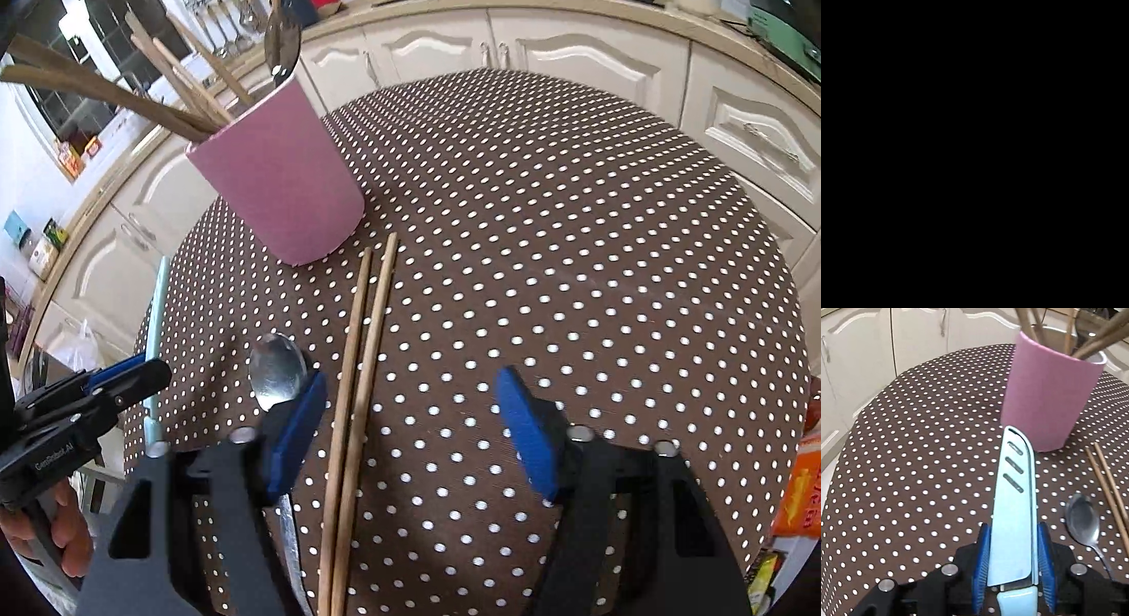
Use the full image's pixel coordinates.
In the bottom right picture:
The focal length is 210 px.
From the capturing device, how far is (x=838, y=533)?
0.492ft

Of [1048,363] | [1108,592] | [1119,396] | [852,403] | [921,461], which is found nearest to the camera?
[1108,592]

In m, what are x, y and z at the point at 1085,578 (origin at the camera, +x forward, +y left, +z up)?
(0.064, -0.041, -0.045)

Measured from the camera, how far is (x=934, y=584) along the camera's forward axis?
69 mm

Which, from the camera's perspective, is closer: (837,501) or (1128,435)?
(837,501)

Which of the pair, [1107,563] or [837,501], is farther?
[837,501]

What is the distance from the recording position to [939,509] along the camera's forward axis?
171 mm

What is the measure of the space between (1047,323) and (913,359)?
737mm

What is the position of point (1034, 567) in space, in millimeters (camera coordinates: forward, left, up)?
(101, -31, -57)

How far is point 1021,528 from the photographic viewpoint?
110mm

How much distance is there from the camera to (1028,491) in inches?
4.71

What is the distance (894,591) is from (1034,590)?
0.235ft

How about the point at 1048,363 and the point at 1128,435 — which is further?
the point at 1128,435

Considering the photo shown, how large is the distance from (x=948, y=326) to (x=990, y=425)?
2.658ft

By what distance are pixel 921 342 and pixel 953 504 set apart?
3.376 ft

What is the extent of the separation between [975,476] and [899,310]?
1099 mm

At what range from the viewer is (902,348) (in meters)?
1.019

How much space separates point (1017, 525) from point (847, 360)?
3.669ft

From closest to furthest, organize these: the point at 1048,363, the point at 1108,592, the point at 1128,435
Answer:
the point at 1108,592 < the point at 1048,363 < the point at 1128,435

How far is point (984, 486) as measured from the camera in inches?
7.37

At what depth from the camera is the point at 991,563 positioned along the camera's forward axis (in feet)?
0.339

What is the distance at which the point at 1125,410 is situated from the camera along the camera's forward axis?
289mm

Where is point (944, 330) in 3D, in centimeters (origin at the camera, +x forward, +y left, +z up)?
(82.5, 16.4, 59.5)
